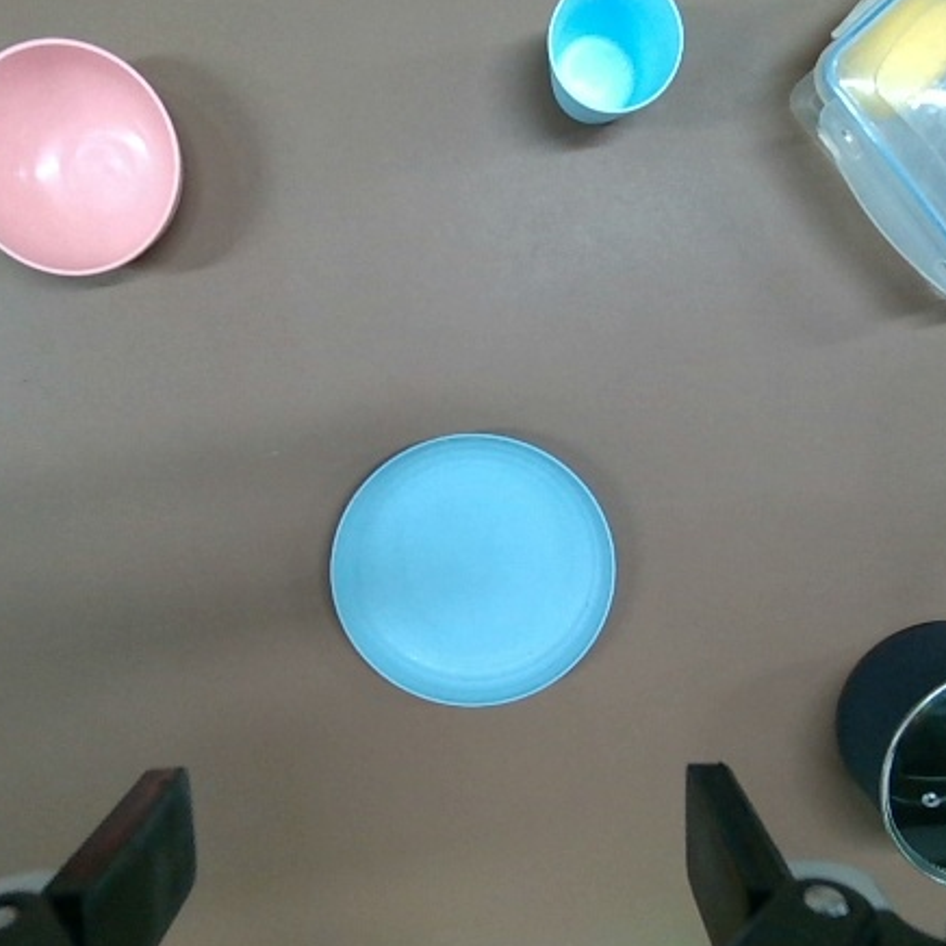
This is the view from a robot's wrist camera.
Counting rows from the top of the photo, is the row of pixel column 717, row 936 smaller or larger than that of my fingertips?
The row number is larger for pixel column 717, row 936.
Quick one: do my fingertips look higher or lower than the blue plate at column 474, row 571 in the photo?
In the photo, the fingertips appear lower than the blue plate at column 474, row 571.
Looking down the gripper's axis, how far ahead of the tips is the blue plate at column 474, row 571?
Only counting the approach direction, the blue plate at column 474, row 571 is forward of the fingertip plane by 43.8 cm.
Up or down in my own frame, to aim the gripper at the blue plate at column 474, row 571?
To aim directly at the blue plate at column 474, row 571, the end effector must shift, in its own frame, down.
